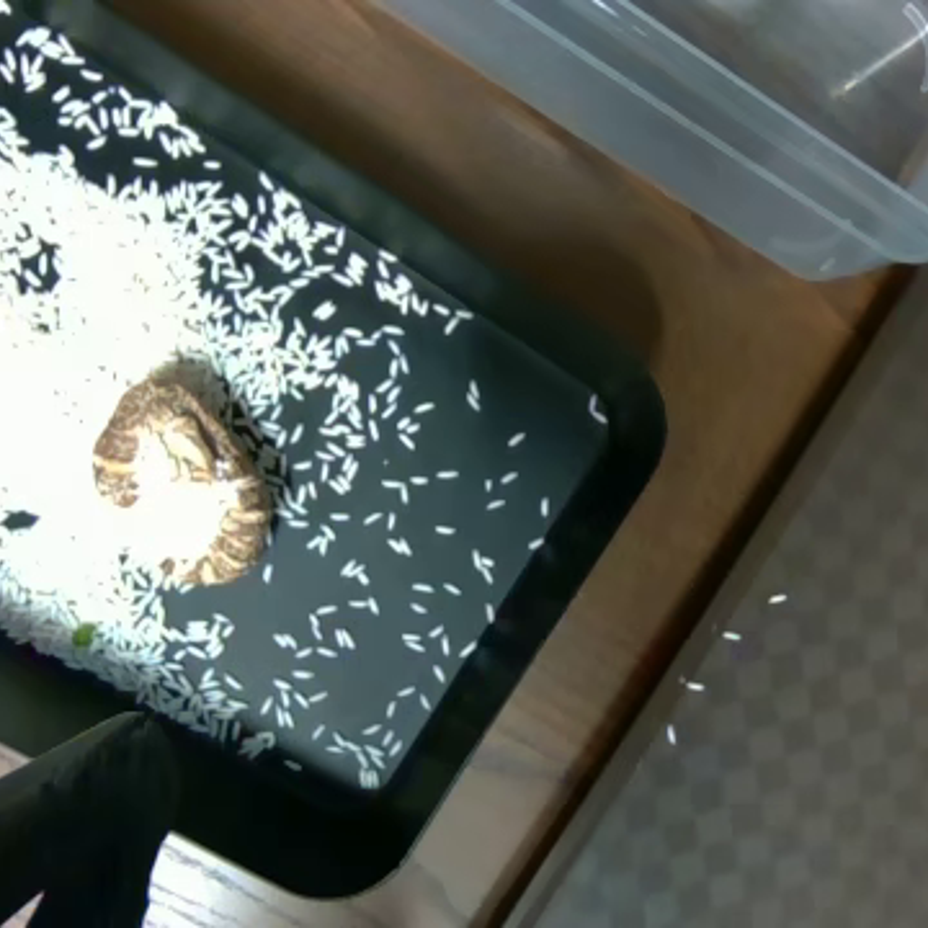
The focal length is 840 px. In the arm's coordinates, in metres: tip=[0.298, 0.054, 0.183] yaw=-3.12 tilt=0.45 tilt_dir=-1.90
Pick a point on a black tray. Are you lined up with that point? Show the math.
Black tray: at (323, 836)
Going straight down, the gripper lands at: (476, 546)
Offset right in the image ≈ -0.049 m
Offset up in the image ≈ -0.094 m
Image right, in the arm's axes = (cos(yaw), sin(yaw)) = (cos(-3.12), sin(-3.12)) = (-1.000, -0.022)
Image up, in the arm's axes = (-sin(yaw), cos(yaw)) = (0.022, -1.000)
Move = offset right × image right + offset up × image up = -0.049 × (-1.000, -0.022) + (-0.094) × (0.022, -1.000) = (0.047, 0.095) m
New position = tip + move = (0.298, 0.054) + (0.047, 0.095) = (0.345, 0.149) m
Length of the move = √(0.047² + 0.095²) = 0.106 m
Lined up (within 0.02 m)? 0.106 ≥ 0.02, so no
